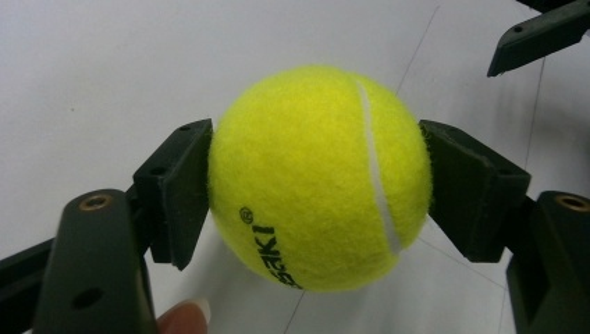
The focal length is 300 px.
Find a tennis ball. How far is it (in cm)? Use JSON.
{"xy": [320, 184], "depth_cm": 7.3}
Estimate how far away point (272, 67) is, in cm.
18.0
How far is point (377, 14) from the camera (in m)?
0.222
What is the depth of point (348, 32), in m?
0.207
